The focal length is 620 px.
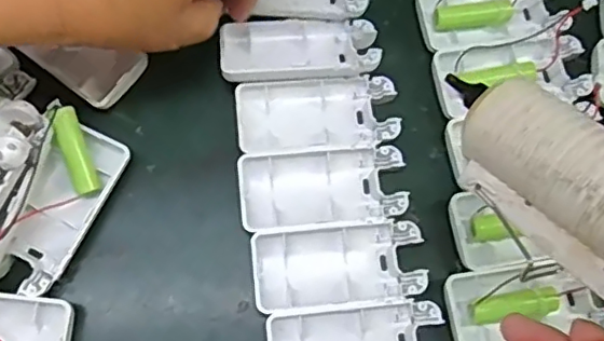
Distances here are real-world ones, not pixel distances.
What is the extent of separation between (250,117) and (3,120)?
135mm

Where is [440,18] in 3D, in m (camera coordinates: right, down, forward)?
(0.087, -0.095, 0.389)

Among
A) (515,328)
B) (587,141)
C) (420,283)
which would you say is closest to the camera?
(587,141)

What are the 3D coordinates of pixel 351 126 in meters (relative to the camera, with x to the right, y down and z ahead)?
(0.030, -0.027, 0.377)

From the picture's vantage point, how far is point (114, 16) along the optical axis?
0.961 feet

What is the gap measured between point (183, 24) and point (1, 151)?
0.364ft

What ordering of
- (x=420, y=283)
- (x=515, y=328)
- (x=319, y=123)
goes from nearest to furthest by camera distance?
(x=515, y=328) < (x=420, y=283) < (x=319, y=123)

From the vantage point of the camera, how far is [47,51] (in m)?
0.37

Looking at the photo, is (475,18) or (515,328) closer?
(515,328)

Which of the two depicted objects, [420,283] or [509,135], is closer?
[509,135]

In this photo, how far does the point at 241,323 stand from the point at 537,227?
0.18 meters

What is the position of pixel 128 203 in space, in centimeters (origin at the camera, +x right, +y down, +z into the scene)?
(-10.0, 1.9, 36.0)

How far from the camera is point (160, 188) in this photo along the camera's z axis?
0.36 metres

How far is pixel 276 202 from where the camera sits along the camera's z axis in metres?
0.36

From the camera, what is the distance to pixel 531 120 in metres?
0.23

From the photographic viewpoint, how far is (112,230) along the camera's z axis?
1.168 ft

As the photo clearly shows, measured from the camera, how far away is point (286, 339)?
34.2 centimetres

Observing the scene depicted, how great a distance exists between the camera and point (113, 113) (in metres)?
0.37

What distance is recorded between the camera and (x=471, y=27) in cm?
39.3

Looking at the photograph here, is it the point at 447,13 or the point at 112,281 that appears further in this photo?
the point at 447,13

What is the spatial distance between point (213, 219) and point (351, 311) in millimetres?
94

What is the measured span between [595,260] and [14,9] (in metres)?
0.25

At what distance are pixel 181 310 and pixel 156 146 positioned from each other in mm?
99
